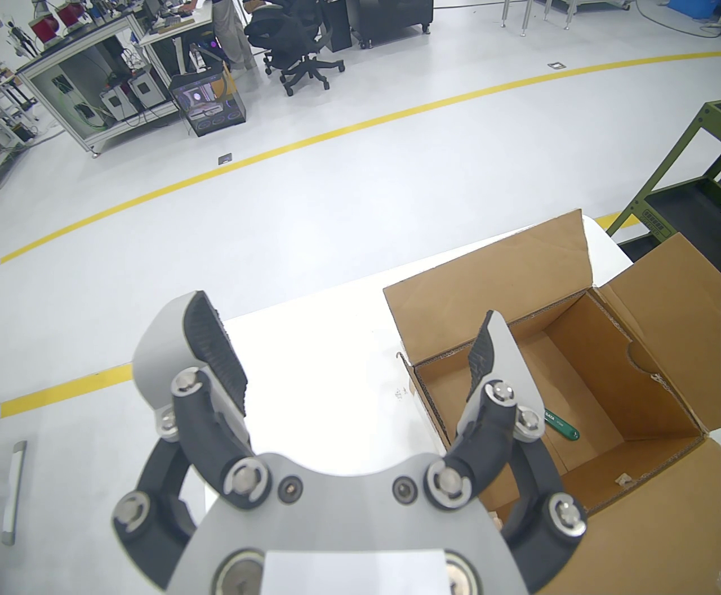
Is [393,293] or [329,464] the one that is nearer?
[393,293]

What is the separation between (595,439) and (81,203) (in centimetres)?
343.7

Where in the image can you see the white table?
(315, 349)

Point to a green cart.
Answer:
(680,185)

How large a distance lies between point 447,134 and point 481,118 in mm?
323

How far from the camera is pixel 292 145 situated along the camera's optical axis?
2.068 m

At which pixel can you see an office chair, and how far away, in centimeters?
(299,50), 227.5 centimeters

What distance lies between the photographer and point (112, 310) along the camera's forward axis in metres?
1.543

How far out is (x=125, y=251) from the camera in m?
1.776

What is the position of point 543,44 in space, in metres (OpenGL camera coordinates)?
(1.937, 2.576, -2.417)

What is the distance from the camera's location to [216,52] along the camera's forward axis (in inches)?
104.46

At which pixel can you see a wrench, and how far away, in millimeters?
(564, 427), 438 millimeters

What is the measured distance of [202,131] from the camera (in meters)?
2.322

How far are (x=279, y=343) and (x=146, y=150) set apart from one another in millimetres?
2924

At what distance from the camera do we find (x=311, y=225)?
64.18 inches

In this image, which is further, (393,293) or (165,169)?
(165,169)

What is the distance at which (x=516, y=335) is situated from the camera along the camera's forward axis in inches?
18.59

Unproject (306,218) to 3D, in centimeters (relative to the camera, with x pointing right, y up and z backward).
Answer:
(-27.2, 51.3, -166.3)

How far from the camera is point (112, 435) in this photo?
119.4cm

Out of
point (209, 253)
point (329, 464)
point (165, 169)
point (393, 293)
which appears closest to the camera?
point (393, 293)

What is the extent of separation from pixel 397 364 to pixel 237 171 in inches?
81.54
